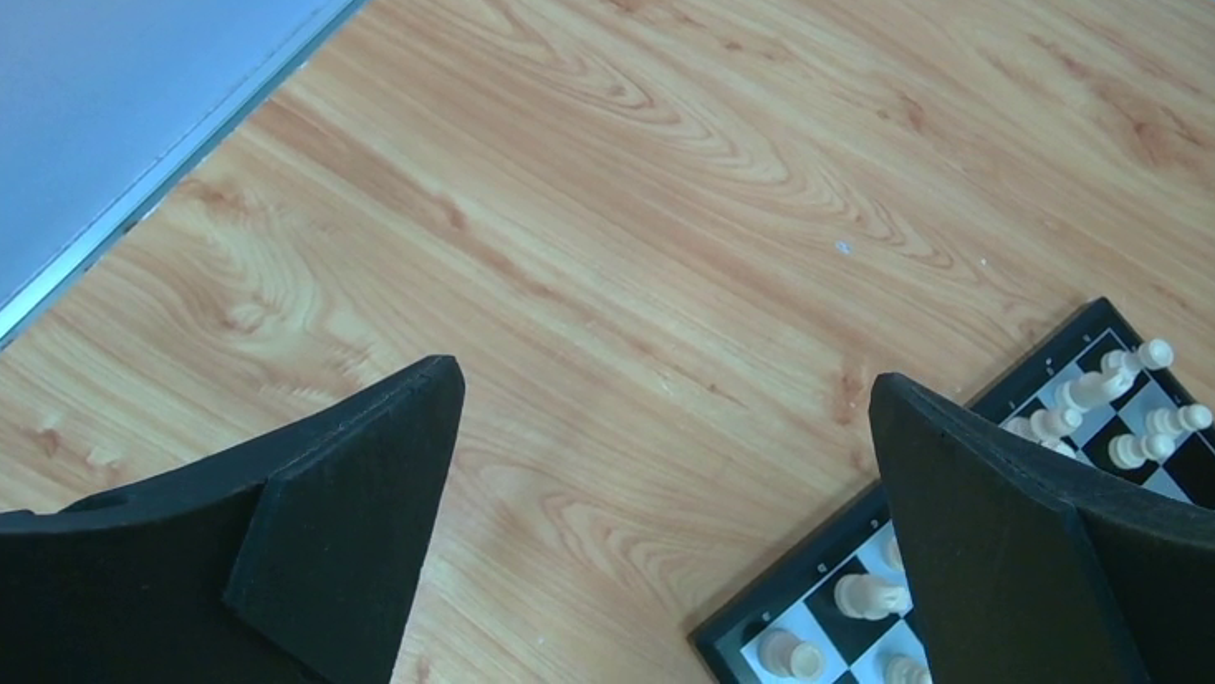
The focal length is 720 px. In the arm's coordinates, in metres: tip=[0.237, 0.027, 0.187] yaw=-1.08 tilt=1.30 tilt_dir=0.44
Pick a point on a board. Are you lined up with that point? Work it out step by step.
Board: at (1207, 476)
Going straight down, the gripper lands at: (591, 498)
Gap right in the picture ~ 0.301 m
Gap up in the picture ~ 0.020 m
Picture right, in the arm's axes = (cos(yaw), sin(yaw)) = (cos(-1.08), sin(-1.08)) = (0.471, -0.882)
Picture up, in the arm's axes = (-sin(yaw), cos(yaw)) = (0.882, 0.471)
Move = gap right * picture right + gap up * picture up = 0.301 * (0.471, -0.882) + 0.020 * (0.882, 0.471) = (0.159, -0.256) m
Target = tip + move = (0.237, 0.027) + (0.159, -0.256) = (0.396, -0.229) m
Length of the move = sqrt(0.159**2 + (-0.256)**2) = 0.301 m
Lined up (within 0.02 m)? 0.301 >= 0.02, so no
